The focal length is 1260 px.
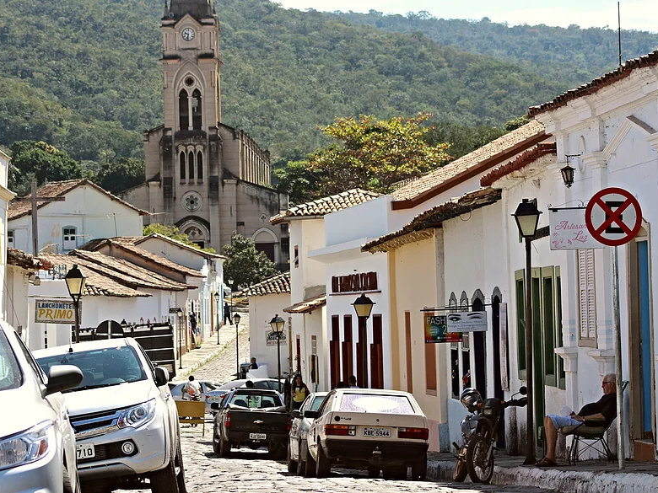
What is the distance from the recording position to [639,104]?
13.2m

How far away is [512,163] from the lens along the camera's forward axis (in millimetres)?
17602

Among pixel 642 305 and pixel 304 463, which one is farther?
pixel 304 463

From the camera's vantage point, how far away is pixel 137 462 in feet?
34.8

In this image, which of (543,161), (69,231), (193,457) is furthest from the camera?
(69,231)

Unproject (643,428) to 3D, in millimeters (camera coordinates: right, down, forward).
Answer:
(3367, 1952, 13535)

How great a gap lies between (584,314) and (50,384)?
8.97 meters

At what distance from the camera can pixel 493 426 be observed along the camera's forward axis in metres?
14.5

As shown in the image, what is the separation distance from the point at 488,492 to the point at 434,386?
12289 millimetres

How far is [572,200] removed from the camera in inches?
607

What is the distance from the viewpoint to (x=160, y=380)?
477 inches

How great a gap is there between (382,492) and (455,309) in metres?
10.4

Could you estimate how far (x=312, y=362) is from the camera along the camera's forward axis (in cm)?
4222

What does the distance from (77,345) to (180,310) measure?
46361 mm

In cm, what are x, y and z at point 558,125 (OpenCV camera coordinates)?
(284, -150, 1562)

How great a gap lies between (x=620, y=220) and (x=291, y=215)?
1224 inches

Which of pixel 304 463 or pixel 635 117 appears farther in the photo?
pixel 304 463

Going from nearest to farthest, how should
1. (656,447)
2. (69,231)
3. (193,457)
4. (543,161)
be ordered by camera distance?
(656,447) < (543,161) < (193,457) < (69,231)

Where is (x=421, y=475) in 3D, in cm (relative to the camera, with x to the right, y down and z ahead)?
(121, 300, 1652)

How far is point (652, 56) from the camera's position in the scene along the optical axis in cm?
1217

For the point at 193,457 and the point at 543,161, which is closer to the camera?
the point at 543,161

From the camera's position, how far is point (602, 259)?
14.5 m

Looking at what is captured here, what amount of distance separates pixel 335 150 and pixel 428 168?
603cm
